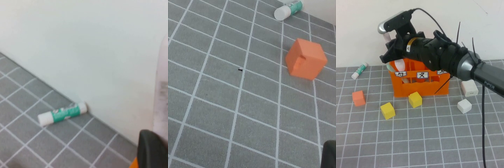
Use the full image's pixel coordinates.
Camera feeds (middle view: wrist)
Which is farther from the spot the photo was taken from, the grey table near (184,98) or pixel (211,61)? Answer: pixel (211,61)
Which is farther from the spot the photo was taken from, pixel (289,132) or pixel (255,17)? Answer: pixel (255,17)
Which is farther from the spot the photo was taken from, pixel (197,165) or pixel (266,85)? Answer: pixel (266,85)
